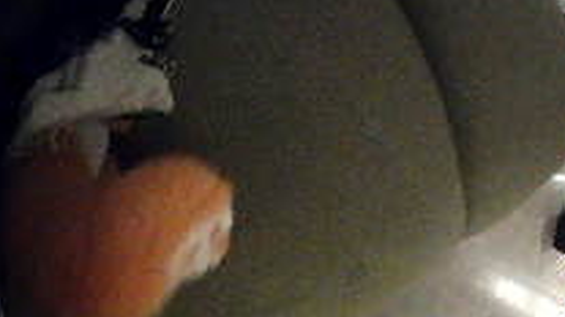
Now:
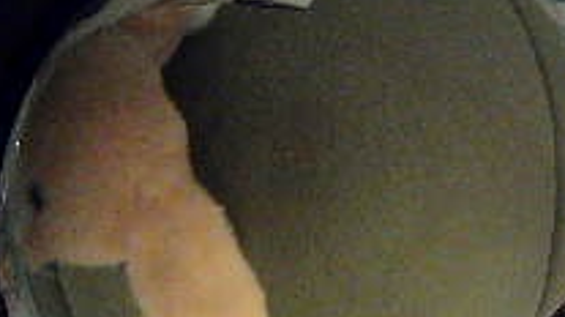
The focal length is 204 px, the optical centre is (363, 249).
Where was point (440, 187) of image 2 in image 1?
out of view
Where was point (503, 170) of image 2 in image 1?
out of view
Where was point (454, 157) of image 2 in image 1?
out of view
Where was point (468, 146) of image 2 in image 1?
out of view
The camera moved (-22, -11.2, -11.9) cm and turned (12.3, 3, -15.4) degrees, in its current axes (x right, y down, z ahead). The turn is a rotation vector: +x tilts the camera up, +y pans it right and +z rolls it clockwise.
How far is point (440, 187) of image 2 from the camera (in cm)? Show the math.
Match in image 1: out of view, so can't triangulate
Estimated depth ≈ 12.8 cm
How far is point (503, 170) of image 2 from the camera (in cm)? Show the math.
Match in image 1: out of view, so can't triangulate
Estimated depth ≈ 14.9 cm
